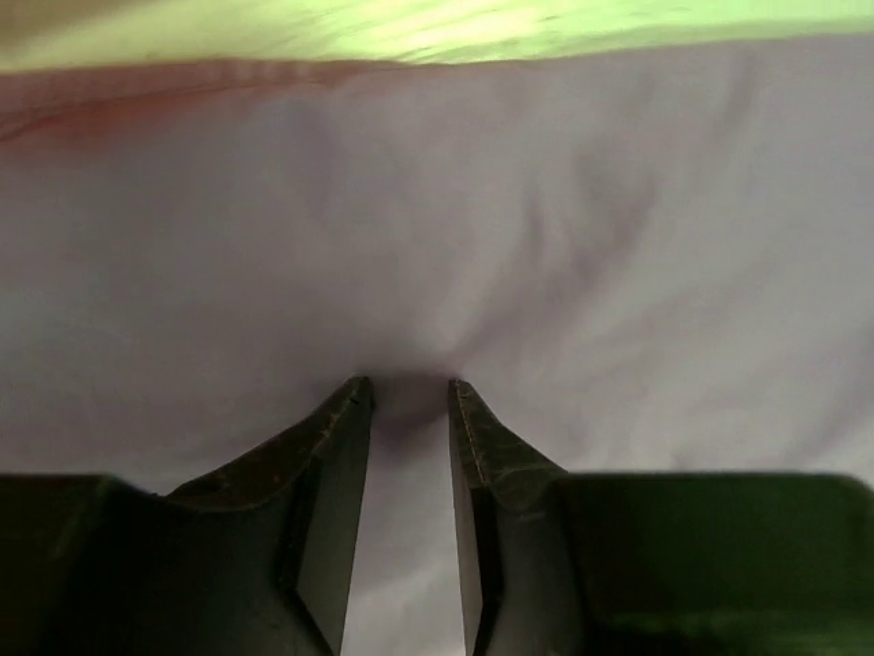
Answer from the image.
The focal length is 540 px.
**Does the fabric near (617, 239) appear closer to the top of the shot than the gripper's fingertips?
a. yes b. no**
a. yes

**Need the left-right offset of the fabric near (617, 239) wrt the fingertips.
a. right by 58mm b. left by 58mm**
a. right by 58mm

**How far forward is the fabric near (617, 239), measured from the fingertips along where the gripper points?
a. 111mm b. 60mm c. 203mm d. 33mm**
d. 33mm

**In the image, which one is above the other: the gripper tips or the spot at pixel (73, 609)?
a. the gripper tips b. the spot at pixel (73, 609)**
a. the gripper tips

